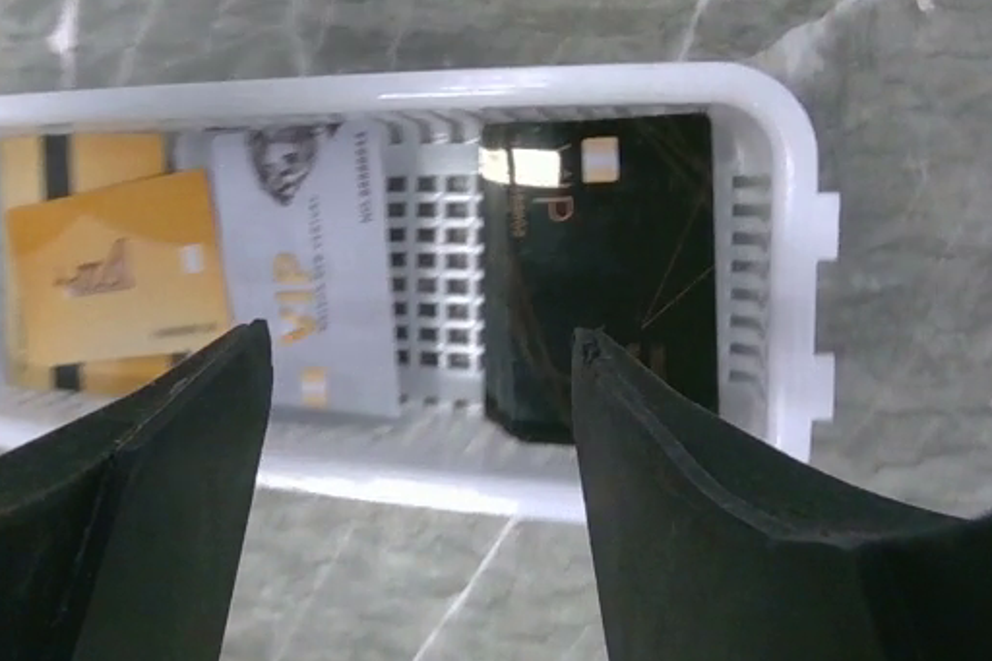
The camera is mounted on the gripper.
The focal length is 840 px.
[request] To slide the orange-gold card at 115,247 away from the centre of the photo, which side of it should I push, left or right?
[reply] right
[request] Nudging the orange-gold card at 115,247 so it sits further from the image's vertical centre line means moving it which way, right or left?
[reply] left
